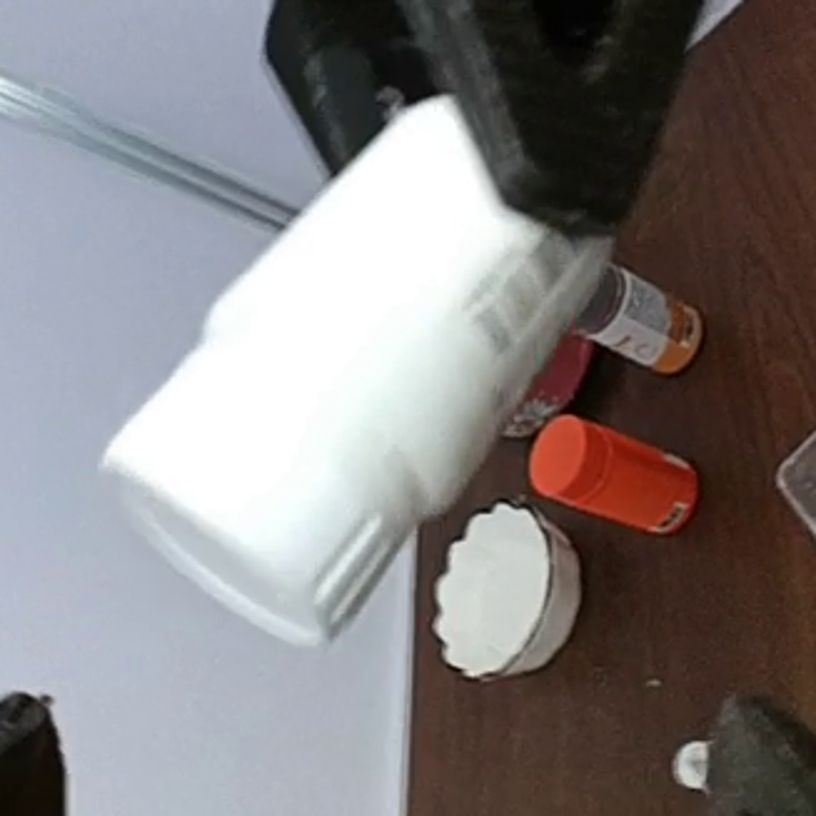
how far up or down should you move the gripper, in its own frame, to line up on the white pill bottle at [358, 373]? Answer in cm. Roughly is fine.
up by 5 centimeters
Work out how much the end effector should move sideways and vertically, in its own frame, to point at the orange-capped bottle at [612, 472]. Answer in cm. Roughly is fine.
right by 13 centimeters, then down by 20 centimeters
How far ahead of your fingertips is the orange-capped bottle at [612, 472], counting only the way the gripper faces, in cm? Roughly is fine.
approx. 34 centimeters
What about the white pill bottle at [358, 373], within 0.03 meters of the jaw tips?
no
